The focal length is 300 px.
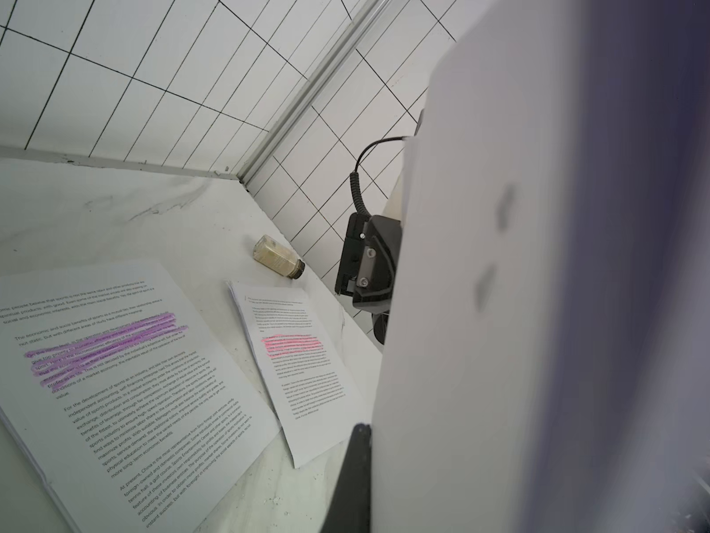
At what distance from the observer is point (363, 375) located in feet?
2.200

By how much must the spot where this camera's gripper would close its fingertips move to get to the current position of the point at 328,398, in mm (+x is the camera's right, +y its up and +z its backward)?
(-50, -170, -439)

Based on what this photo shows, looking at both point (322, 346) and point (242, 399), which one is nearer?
point (242, 399)

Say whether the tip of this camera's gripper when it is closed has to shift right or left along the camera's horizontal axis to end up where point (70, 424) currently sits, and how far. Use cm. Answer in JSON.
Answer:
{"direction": "left", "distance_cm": 25.5}

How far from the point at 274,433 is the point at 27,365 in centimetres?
26.4

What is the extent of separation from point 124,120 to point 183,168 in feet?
0.587

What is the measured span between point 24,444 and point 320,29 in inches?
29.64

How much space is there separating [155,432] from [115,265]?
0.211 metres

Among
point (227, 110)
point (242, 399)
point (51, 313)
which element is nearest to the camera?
point (51, 313)

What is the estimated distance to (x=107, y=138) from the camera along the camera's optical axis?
1.640 feet

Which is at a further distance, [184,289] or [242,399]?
[184,289]

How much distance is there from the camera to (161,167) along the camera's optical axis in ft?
2.042

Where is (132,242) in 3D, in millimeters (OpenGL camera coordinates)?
(-319, 31, -443)

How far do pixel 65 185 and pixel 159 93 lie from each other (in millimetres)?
196

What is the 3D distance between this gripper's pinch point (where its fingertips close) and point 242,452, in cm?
34.6

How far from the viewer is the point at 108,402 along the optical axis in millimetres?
305

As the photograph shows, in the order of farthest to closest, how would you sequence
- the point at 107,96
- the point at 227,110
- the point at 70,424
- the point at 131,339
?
the point at 227,110 > the point at 107,96 > the point at 131,339 > the point at 70,424

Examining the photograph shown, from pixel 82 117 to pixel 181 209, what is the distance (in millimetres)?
174

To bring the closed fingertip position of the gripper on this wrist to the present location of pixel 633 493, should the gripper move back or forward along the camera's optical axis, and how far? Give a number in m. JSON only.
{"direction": "back", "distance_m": 0.042}

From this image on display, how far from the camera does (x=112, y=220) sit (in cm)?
44.2

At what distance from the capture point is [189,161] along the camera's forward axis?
2.219 feet

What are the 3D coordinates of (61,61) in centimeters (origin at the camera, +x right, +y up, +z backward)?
(-35.9, 23.4, -38.3)

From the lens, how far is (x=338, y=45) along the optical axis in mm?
724

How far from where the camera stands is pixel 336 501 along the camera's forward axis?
0.215 ft

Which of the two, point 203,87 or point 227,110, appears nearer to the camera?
point 203,87

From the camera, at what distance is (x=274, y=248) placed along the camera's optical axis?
2.091 feet

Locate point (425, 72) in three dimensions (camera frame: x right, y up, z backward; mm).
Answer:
(167, 425, -696)
